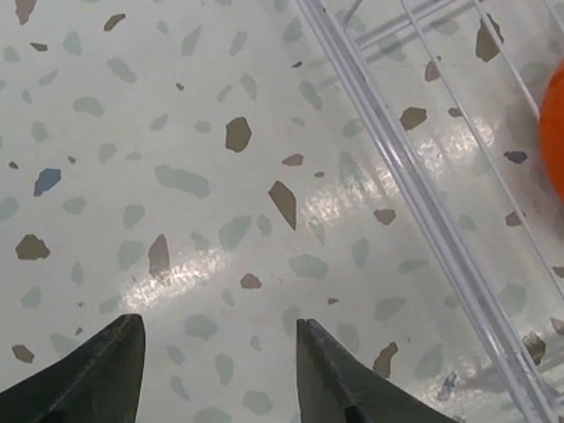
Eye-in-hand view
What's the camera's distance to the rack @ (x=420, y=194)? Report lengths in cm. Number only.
28.7

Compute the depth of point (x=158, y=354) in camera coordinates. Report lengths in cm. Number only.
28.4

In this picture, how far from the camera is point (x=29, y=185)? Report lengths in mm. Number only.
295

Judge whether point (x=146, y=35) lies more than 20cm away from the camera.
Yes

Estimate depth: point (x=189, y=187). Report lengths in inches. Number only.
11.5

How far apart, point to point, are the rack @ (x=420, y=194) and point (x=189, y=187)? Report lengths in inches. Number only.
4.8

